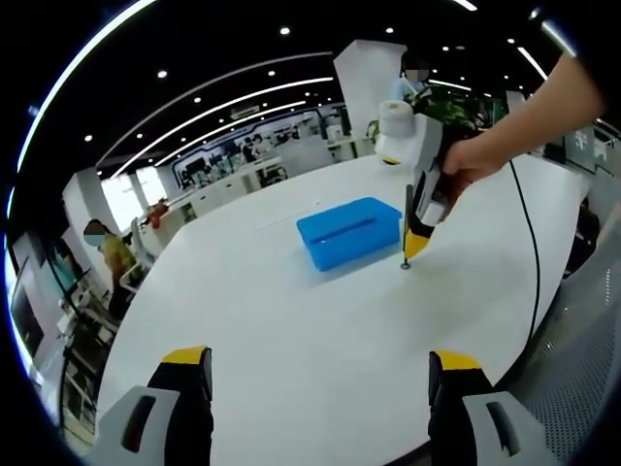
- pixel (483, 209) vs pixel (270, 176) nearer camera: pixel (483, 209)
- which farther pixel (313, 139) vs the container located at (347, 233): pixel (313, 139)
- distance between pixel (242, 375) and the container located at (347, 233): 25.2 centimetres
